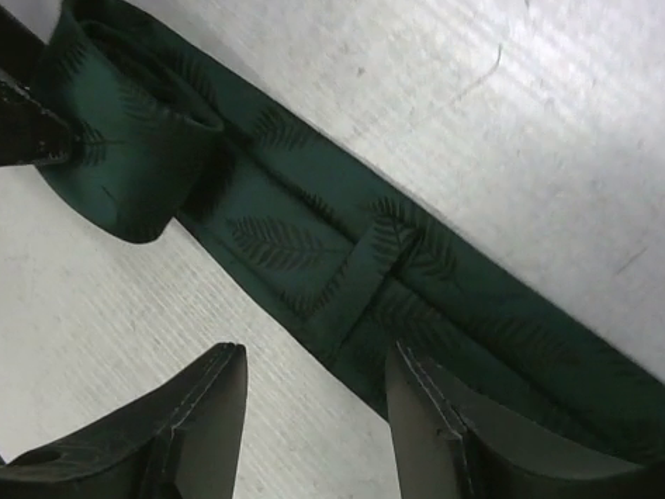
The distance from the surface at (121, 331) to the surface at (374, 353) is 12 cm.
Of the surface at (622, 79) and the surface at (121, 331), the lower depth value goes to the surface at (622, 79).
Looking at the surface at (266, 446) and the surface at (2, 329), the one further back is the surface at (2, 329).
The vector from the surface at (2, 329) to the surface at (266, 446) has a length of 15 cm.
In this image, the depth of the surface at (312, 110) is roughly 19 cm.
Measured point to point, the surface at (312, 110) and the surface at (69, 118) are 8 cm apart.
